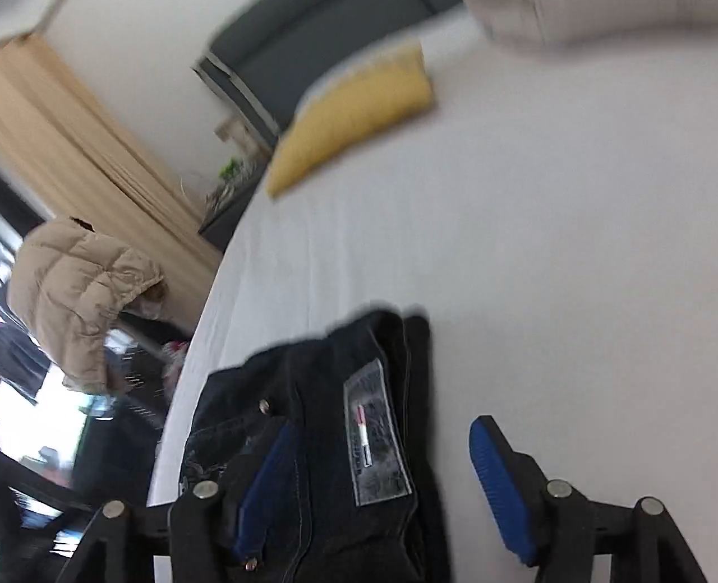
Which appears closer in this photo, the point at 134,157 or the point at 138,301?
the point at 138,301

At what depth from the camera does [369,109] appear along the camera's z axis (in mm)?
620

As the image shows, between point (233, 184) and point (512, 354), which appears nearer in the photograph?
point (512, 354)

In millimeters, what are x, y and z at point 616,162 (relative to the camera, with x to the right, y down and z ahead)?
(241, -132, 243)

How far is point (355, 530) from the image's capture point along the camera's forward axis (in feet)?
0.482

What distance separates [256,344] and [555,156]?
39.7 cm

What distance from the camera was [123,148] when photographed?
140.9 centimetres

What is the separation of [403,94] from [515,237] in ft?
1.603

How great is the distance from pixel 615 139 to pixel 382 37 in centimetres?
140.4

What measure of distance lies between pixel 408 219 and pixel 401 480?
27.9 centimetres

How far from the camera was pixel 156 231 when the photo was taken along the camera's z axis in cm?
142.7

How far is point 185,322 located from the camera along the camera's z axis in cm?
137.5

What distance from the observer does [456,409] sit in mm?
201

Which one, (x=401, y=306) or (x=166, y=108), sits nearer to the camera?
(x=401, y=306)

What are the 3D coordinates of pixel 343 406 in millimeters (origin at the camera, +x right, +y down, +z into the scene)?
(-10, 72, 208)

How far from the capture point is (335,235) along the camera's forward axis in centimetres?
44.5

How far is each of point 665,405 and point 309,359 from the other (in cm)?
23.8

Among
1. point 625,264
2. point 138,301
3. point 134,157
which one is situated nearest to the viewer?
point 625,264

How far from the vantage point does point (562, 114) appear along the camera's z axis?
0.338 m

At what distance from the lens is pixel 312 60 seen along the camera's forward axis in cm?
132.3

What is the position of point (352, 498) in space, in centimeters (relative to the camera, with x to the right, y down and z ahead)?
(-0.5, 11.2, 16.2)

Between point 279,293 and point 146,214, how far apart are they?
139.4cm

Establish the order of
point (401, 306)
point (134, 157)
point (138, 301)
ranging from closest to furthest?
point (401, 306)
point (138, 301)
point (134, 157)
